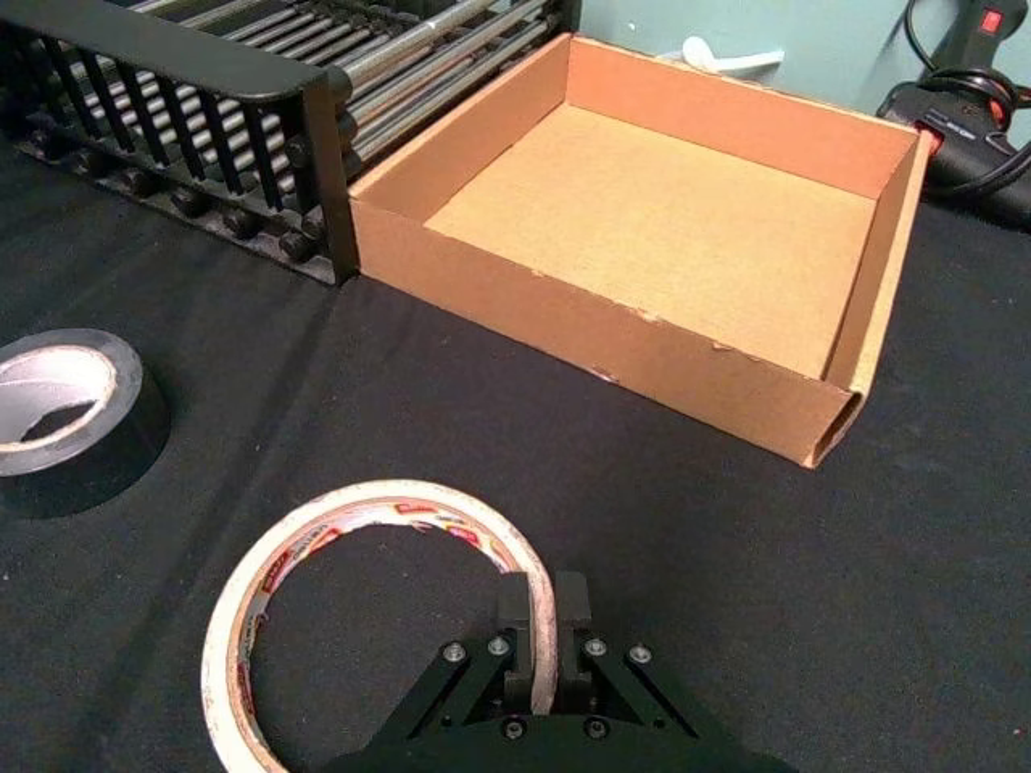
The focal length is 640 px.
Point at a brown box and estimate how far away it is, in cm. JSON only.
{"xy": [693, 234], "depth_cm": 30.6}
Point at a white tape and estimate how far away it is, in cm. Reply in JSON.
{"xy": [421, 506], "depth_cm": 19.5}
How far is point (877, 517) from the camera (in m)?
0.21
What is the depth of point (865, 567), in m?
0.20
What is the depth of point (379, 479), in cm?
21.0
